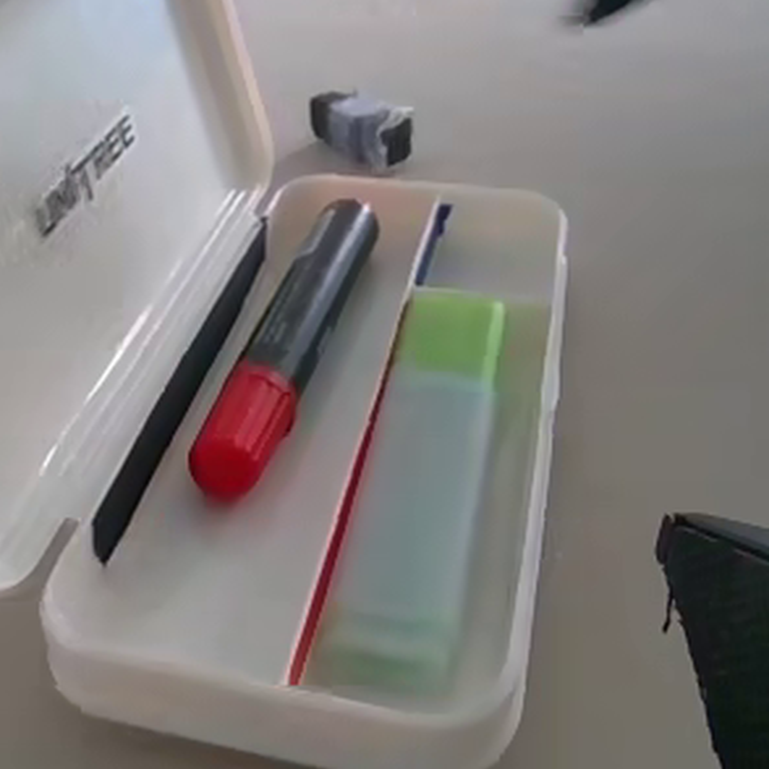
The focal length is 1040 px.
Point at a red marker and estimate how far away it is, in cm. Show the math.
Position in the image: (252, 417)
Edge pixels: (255, 333), (315, 365)
Span in the image = √((315 - 255)² + (365 - 333)²) = 68 px
True span ≈ 1.6 cm
Depth = focal length × true span / span in the image = 1040 × 1.6 / 68 = 24.5 cm
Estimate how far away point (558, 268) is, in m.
0.269
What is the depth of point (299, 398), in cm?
24.2
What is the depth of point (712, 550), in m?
0.093
